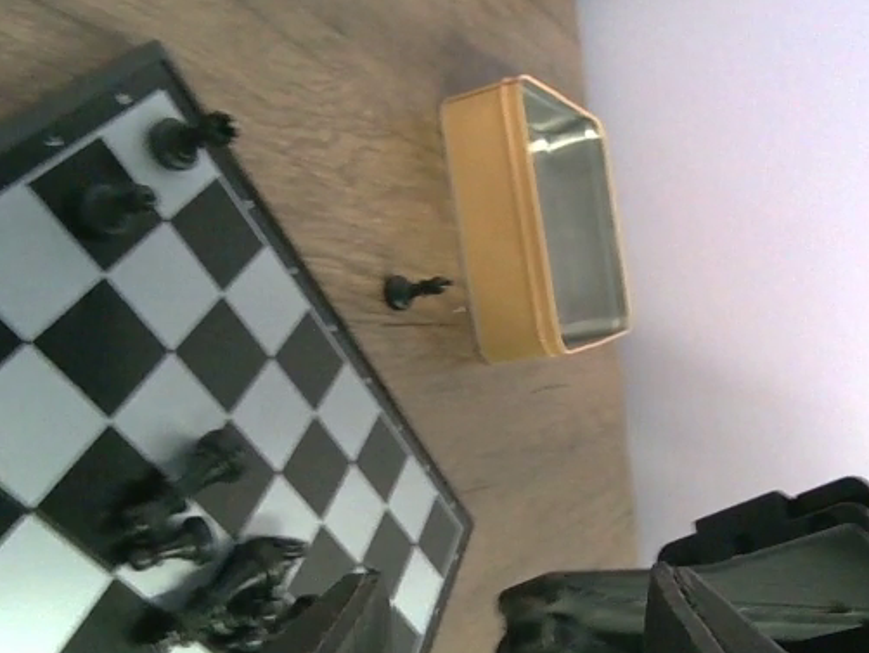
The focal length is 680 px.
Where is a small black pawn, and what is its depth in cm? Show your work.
Position in the image: (399, 291)
Edge pixels: (385, 292), (444, 292)
Size in the image = 444 − 385 = 59 px
Actual size ≈ 3.2 cm
Depth = focal length × actual size / size in the image = 680 × 3.2 / 59 = 36.9 cm
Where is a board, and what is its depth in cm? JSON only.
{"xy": [111, 349], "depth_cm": 20.5}
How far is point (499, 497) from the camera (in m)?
0.460
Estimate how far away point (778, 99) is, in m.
0.714
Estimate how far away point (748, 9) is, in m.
0.724
